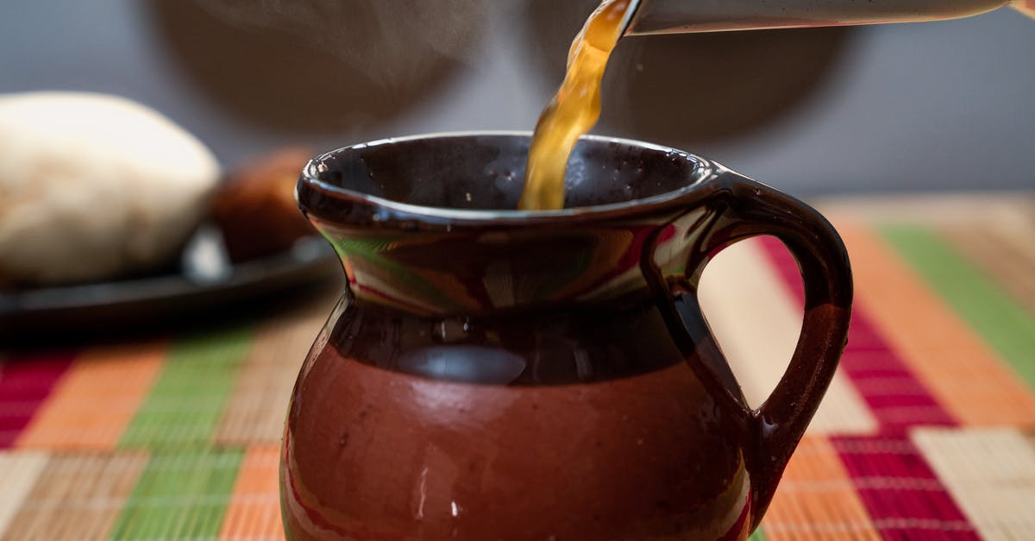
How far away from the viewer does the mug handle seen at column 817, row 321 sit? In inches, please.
12.4 inches

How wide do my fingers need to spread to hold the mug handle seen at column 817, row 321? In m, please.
0.033 meters

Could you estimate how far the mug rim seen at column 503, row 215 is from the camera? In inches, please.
10.8 inches

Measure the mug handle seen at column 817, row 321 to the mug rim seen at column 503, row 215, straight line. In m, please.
0.080 meters

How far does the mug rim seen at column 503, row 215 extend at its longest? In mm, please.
81 millimeters

